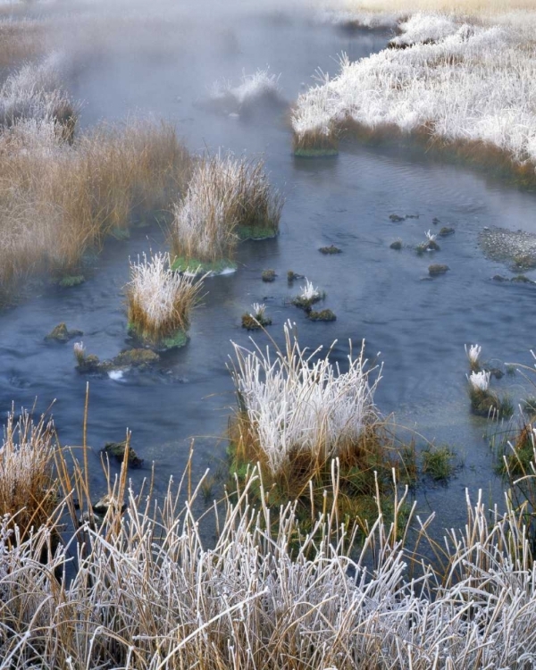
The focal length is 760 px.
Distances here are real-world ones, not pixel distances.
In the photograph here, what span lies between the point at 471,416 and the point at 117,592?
13.0 feet

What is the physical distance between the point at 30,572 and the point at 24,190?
7.65m

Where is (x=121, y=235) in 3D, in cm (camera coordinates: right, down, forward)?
(-204, -139, 1066)

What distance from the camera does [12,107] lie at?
14.9 m

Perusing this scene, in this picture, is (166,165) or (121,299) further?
(166,165)

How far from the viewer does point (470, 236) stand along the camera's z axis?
10.9 meters

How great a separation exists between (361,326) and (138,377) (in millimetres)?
2532

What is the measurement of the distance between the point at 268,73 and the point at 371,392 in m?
20.9

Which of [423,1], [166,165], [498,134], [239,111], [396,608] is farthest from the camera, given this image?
[423,1]

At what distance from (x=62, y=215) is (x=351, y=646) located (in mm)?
7833

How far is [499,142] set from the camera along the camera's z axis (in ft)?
47.1

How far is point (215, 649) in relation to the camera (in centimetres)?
257

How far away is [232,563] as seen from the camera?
3.04 metres

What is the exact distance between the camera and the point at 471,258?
33.2 ft

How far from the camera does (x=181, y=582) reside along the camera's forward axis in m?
3.12

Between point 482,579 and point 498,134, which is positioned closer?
point 482,579

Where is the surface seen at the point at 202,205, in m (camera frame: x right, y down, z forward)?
(-0.84, -1.64, 9.72)

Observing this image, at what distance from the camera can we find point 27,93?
16.1 meters

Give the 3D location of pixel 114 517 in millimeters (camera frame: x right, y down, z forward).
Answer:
(-654, 780, 3260)

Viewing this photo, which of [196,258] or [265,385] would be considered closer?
[265,385]

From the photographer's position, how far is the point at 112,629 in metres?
3.27

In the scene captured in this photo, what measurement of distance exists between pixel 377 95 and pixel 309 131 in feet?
11.8

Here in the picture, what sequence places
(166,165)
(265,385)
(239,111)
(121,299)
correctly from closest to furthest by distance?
(265,385), (121,299), (166,165), (239,111)
